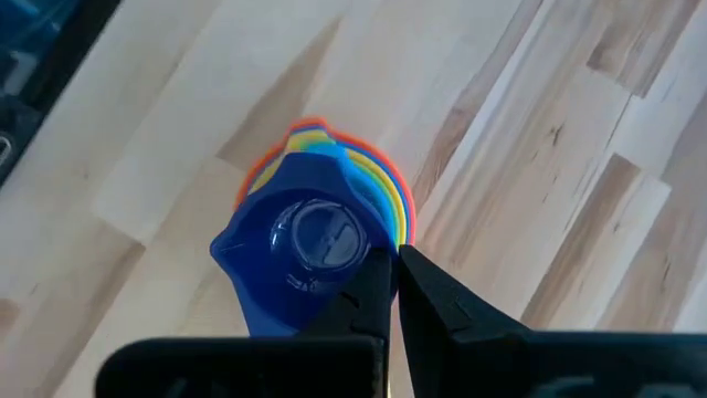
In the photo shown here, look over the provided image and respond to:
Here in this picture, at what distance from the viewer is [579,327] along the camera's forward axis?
223 mm

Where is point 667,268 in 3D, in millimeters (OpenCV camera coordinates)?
(196, 44, 226)

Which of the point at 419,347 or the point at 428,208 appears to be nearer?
the point at 419,347

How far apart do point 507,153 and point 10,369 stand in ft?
1.083

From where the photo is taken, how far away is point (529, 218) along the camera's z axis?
0.225 metres

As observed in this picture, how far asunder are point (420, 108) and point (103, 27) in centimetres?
20.6

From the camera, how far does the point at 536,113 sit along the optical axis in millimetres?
228

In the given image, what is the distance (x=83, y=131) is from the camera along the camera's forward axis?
21.9 centimetres

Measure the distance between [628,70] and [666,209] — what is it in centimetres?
9.3

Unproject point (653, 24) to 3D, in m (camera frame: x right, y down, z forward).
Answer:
(0.192, -0.114, 0.232)

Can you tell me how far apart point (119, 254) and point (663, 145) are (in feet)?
1.149

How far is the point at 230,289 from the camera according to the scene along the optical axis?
0.714 feet

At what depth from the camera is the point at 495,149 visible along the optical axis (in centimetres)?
22.6

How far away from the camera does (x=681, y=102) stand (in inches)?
9.07

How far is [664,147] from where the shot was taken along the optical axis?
0.229 meters

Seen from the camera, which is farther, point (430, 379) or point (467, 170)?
point (467, 170)
